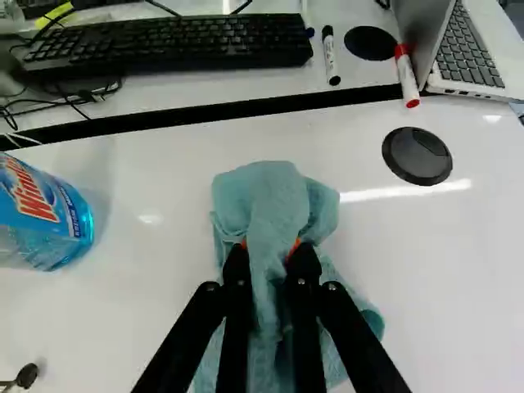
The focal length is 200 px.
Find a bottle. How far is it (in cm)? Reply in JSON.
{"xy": [46, 219], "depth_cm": 17.1}
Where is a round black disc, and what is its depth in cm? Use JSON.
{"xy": [415, 155], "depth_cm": 25.2}
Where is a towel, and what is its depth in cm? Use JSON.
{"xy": [266, 204], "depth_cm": 13.7}
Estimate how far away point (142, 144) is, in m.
0.27
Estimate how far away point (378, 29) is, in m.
0.33
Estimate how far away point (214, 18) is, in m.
0.31
